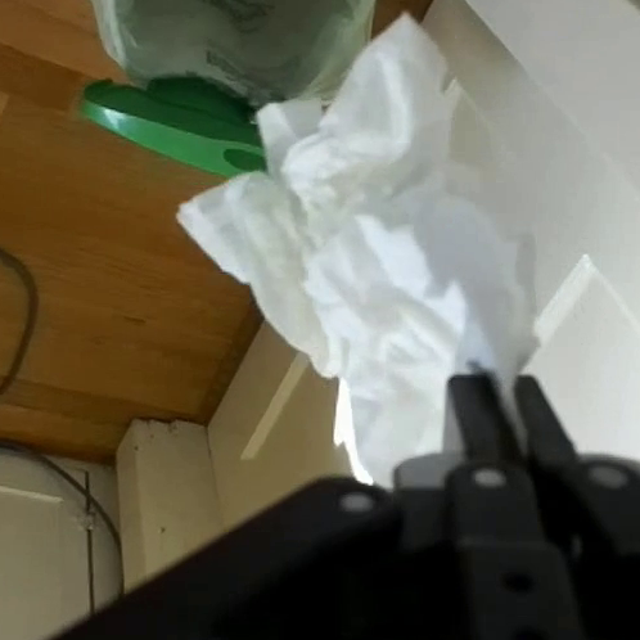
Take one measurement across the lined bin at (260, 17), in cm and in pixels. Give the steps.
Real span: about 28.0 cm
Edge pixels: (98, 24), (372, 24)
Apparent span = 372 - 98 = 274 px
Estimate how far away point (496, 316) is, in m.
0.162
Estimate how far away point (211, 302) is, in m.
1.460
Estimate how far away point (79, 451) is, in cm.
161.6
